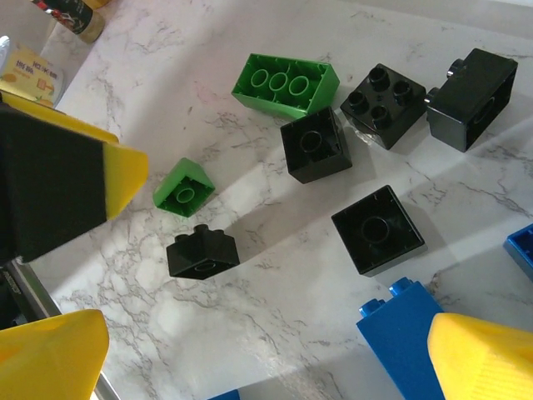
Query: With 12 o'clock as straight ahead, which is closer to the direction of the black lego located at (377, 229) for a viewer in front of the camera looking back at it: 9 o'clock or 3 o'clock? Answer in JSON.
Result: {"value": "9 o'clock"}
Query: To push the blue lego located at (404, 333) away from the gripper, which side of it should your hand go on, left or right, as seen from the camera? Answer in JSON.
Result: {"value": "left"}
